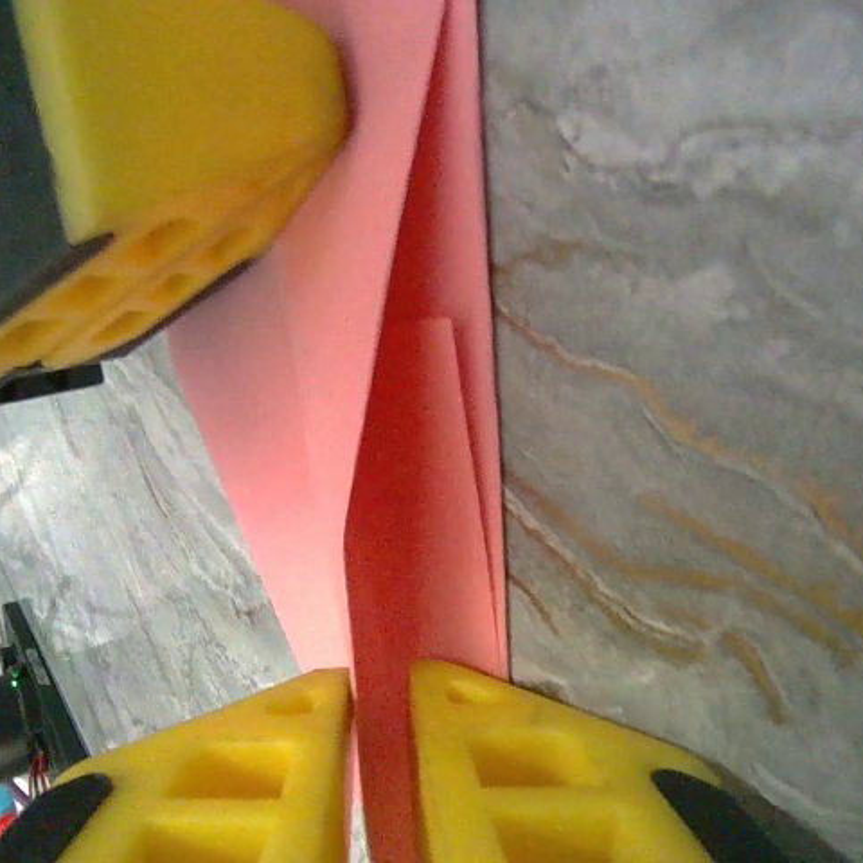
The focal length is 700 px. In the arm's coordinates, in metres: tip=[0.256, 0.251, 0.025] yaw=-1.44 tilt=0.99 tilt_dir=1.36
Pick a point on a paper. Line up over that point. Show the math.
Paper: pixel (338, 378)
Going straight down, the gripper lands at: (382, 698)
Gap right in the image ≈ -0.022 m
Gap up in the image ≈ 0.041 m
Image right, in the arm's axes = (cos(yaw), sin(yaw)) = (cos(-1.44), sin(-1.44)) = (0.130, -0.991)
Image up, in the arm's axes = (-sin(yaw), cos(yaw)) = (0.991, 0.130)
Move = gap right × image right + gap up × image up = -0.022 × (0.130, -0.991) + 0.041 × (0.991, 0.130) = (0.038, 0.027) m
Goal = tip + move = (0.256, 0.251) + (0.038, 0.027) = (0.294, 0.278) m
Length of the move = √(0.038² + 0.027²) = 0.047 m
Lined up before moving (within 0.02 m)? 0.047 ≥ 0.02, so no
